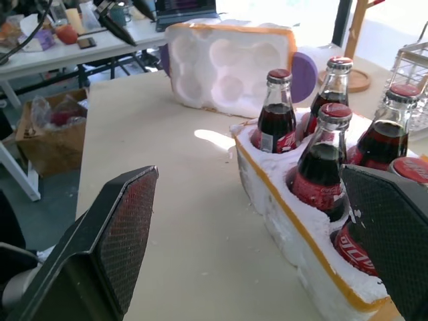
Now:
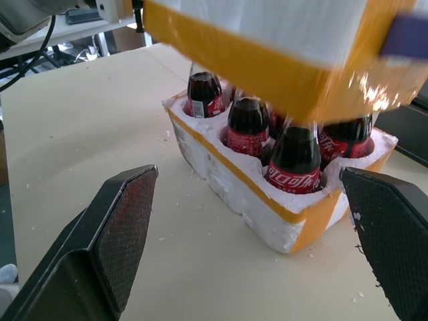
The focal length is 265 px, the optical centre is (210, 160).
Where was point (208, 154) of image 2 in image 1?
[269, 195]
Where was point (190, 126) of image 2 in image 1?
[254, 160]
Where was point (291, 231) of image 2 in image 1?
[356, 317]
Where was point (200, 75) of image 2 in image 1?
[274, 107]
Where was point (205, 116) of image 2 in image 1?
[273, 150]
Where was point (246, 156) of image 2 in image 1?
[313, 210]
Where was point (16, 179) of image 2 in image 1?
[85, 177]
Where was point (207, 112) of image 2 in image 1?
[276, 147]
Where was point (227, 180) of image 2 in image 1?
[286, 229]
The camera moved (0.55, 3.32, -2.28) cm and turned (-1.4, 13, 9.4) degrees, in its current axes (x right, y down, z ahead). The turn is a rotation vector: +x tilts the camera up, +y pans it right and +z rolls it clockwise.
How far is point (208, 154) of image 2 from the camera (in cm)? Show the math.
Same point in image 1: (269, 195)
Lens distortion: small
Corrected for the turn = (269, 195) rotated by (1.4, -13, -9.4) degrees = (212, 183)
Parallax in y = 183 - 154 = 29 px
Pixels from centre = 183 - 160 = 23 px
Depth = (focal length * move down - pixels from centre * move ahead) / parallax = (265 * 3.32 - 23 * (-2.28)) / 29 = (879.8 - (-52.44)) / 29 = 932.24 / 29 = 32.1 cm
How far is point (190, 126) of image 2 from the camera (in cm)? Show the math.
Same point in image 1: (254, 160)
Lens distortion: small
Corrected for the turn = (254, 160) rotated by (1.4, -13, -9.4) degrees = (193, 151)
Parallax in y = 151 - 126 = 25 px
Pixels from centre = 151 - 160 = -9 px
Depth = (focal length * move down - pixels from centre * move ahead) / parallax = (265 * 3.32 - (-9) * (-2.28)) / 25 = (879.8 - 20.52) / 25 = 859.28 / 25 = 34.4 cm
